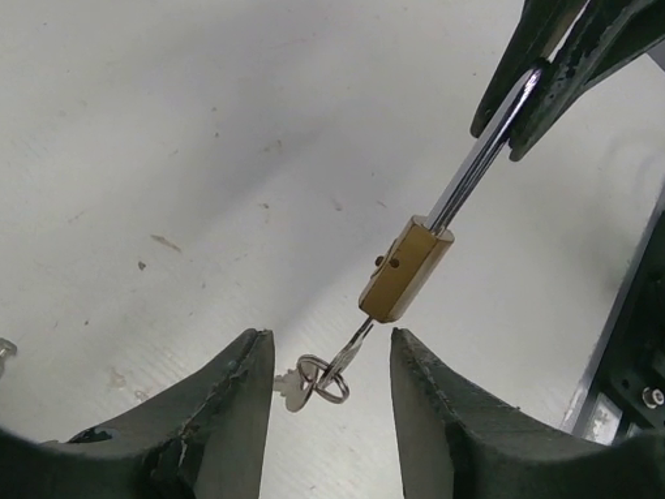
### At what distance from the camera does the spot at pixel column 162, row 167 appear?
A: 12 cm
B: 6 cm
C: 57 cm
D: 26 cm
D

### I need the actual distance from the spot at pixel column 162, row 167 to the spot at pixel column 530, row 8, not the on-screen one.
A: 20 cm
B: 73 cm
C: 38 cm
A

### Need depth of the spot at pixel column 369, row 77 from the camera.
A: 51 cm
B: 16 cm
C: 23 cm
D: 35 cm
D

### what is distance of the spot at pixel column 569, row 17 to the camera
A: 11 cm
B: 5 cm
A

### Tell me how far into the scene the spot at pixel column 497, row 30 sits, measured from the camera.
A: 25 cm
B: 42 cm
B

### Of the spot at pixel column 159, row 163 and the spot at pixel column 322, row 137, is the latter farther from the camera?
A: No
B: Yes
B

